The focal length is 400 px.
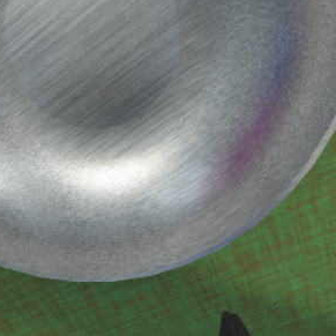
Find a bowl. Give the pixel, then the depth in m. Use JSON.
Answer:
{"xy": [87, 66], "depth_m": 0.191}

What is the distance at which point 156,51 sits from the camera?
7.62 inches

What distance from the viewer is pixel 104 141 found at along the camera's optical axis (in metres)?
0.204

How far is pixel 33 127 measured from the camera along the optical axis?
19.6 centimetres

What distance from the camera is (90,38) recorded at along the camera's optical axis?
187mm

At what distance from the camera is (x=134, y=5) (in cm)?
18.6

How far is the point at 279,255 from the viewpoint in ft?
0.819

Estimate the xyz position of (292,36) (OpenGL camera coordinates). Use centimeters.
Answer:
(5.0, 5.2, -17.8)

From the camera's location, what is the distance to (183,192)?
0.200 m

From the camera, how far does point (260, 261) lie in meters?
0.249

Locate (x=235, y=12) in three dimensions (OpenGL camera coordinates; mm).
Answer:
(28, 66, -187)
